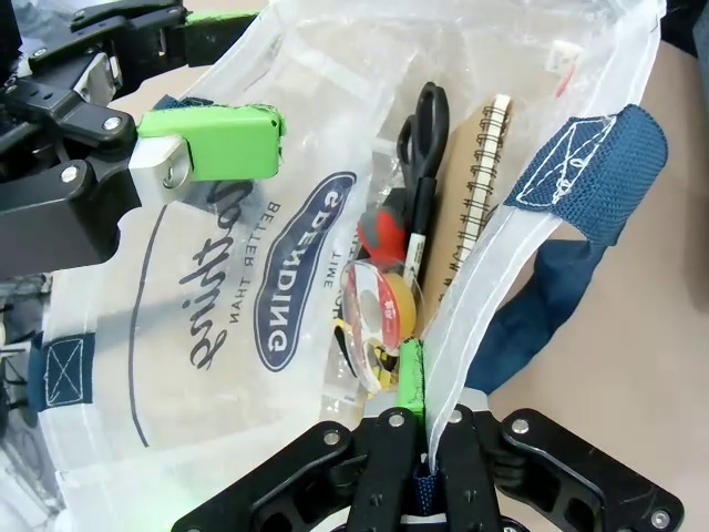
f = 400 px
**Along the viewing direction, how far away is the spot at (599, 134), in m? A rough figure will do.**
0.08 meters

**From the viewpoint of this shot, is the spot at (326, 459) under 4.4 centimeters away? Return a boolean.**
False

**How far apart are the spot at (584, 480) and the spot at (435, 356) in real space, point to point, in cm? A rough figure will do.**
5 centimeters

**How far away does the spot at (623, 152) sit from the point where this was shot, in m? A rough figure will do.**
0.07 meters

